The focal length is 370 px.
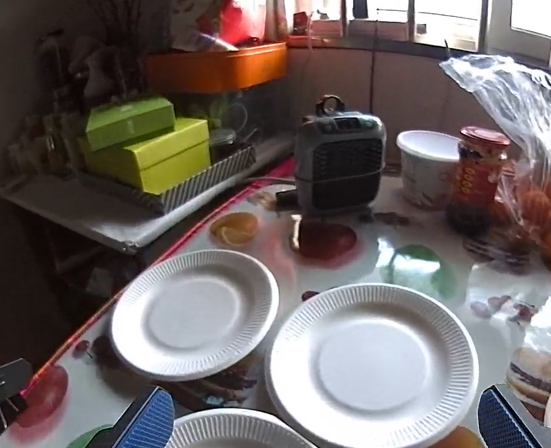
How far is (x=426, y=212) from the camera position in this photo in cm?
49.9

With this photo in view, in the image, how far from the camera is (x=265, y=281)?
37.1 cm

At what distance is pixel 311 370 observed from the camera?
11.41 inches

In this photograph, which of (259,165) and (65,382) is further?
(259,165)

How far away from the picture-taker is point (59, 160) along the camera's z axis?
817 mm

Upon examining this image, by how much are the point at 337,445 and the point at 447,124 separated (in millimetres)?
633

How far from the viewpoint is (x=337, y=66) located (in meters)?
0.73

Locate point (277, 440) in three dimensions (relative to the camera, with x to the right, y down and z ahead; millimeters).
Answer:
(-2, 153, 233)

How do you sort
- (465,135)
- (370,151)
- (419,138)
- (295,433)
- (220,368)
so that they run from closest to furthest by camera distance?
(295,433) → (220,368) → (465,135) → (370,151) → (419,138)

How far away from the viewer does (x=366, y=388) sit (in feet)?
0.88

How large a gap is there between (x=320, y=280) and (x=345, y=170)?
0.15 m

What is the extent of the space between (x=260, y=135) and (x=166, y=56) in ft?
0.89

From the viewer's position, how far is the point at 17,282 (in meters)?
0.94

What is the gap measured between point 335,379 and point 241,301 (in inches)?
5.17

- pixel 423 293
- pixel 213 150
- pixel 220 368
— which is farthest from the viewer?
pixel 213 150

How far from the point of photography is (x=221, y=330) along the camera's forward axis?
340 mm

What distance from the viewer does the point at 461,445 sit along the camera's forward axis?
0.701 feet

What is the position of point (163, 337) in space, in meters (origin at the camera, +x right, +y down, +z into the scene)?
(-0.113, 0.107, 0.340)

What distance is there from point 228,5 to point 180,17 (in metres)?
0.11

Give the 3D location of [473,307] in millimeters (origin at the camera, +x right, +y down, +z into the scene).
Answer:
(202, 81, 333)

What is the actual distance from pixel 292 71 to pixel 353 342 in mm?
652

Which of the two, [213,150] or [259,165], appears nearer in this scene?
[213,150]

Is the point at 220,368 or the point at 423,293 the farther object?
the point at 423,293
